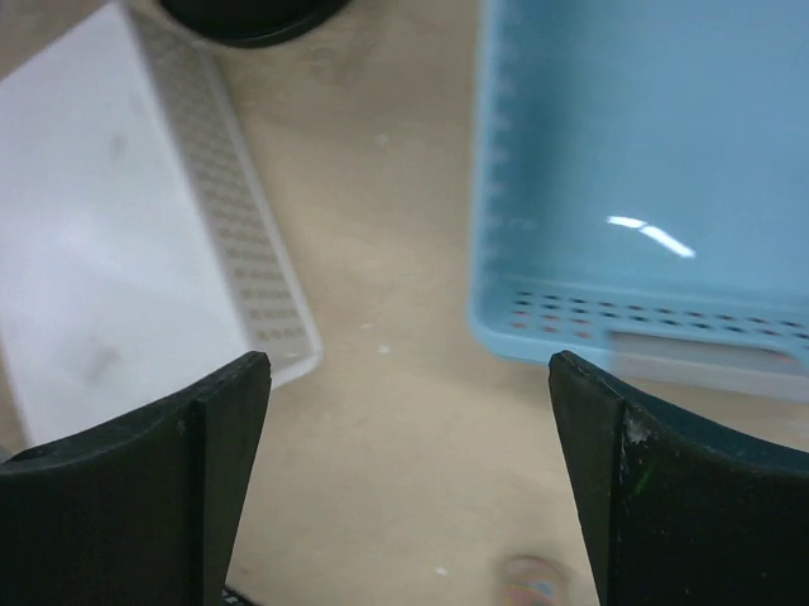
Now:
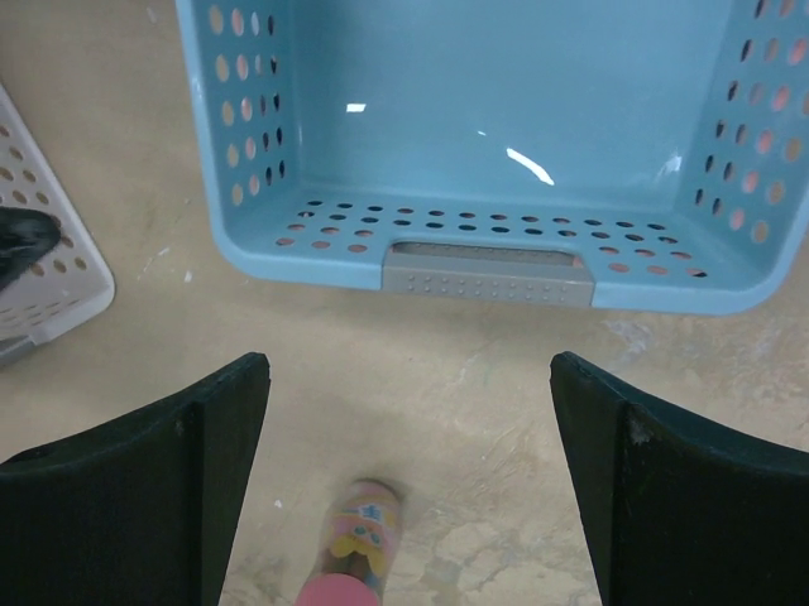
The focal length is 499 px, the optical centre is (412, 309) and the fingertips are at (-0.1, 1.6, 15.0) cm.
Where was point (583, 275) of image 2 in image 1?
[794, 370]
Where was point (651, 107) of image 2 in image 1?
out of view
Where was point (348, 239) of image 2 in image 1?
[570, 326]
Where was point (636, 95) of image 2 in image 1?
out of view
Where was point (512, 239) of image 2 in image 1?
[716, 335]
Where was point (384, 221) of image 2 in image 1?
[593, 313]
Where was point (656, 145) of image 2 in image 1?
out of view
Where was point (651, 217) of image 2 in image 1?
out of view
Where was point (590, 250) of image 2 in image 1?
[796, 349]
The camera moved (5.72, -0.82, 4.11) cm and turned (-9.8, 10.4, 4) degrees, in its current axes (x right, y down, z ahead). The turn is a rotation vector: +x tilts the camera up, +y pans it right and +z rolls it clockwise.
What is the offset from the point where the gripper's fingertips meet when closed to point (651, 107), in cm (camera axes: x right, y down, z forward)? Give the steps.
Match in image 1: out of view, so can't triangulate
Depth by eye ≈ 25.6 cm
Right of the camera ≈ 12.4 cm
Down from the camera ≈ -10.5 cm
Offset = (right, down, depth) − fingertips = (12.4, -10.5, 25.6) − (-0.1, 1.6, 15.0) = (12.5, -12.1, 10.6) cm
Between the fingers? no
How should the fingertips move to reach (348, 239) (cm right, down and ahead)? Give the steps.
Match in image 1: (570, 326)
Lens distortion: small
With the camera's turn undone = (570, 326) rotated by (9.8, -10.4, -4) degrees = (474, 233)
Parallax in x = 474 − 348 = 126 px
Pixels from centre = 474 − 412 = 62 px
Depth = (focal length × move right − pixels from centre × move ahead) ÷ parallax = (499 × 5.72 − 62 × 4.11) ÷ 126 = (2854.28 − 254.82) ÷ 126 = 2599.46 ÷ 126 = 20.6 cm
Right of the camera = (x − centre x) × depth ÷ focal length = (348 − 412) × 20.6 ÷ 499 = -2.6 cm
Down from the camera = (y − centre y) × depth ÷ focal length = (239 − 309) × 20.6 ÷ 499 = -2.9 cm
Offset = (right, down, depth) − fingertips = (-2.6, -2.9, 20.6) − (-0.1, 1.6, 15.0) = (-2.5, -4.5, 5.6) cm
Between the fingers? no
